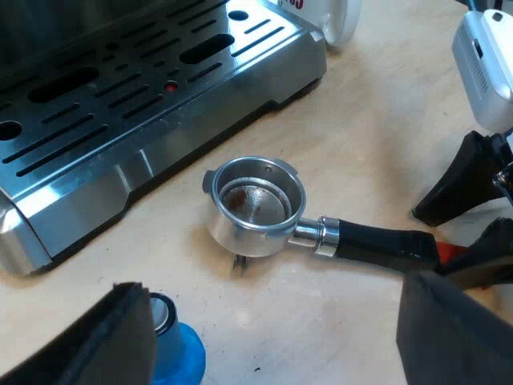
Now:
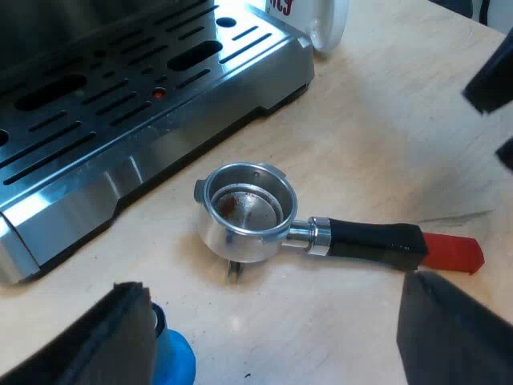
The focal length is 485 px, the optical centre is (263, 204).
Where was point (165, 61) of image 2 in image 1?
[177, 54]
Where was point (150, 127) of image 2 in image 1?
[162, 121]
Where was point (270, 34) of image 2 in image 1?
[282, 27]
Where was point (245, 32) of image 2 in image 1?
[257, 25]
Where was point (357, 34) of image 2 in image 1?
[370, 28]
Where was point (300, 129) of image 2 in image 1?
[311, 124]
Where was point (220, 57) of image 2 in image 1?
[231, 50]
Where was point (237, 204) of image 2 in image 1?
[247, 197]
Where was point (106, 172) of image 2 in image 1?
[117, 165]
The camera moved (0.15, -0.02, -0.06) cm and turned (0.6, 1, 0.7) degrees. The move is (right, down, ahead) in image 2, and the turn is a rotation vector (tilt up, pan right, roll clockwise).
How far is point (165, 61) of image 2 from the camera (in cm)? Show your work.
Match in image 1: (177, 54)
Lens distortion: small
Corrected for the turn = (177, 54) rotated by (-0.6, -1, -0.7) degrees = (167, 60)
Shift in x = 167 - 165 = 2 px, too small to triangulate
Estimated depth ~ 39.3 cm
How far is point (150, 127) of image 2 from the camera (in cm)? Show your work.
Match in image 1: (162, 121)
Lens distortion: small
Corrected for the turn = (162, 121) rotated by (-0.6, -1, -0.7) degrees = (152, 127)
Shift in x = 152 - 150 = 2 px, too small to triangulate
Estimated depth ~ 34.4 cm
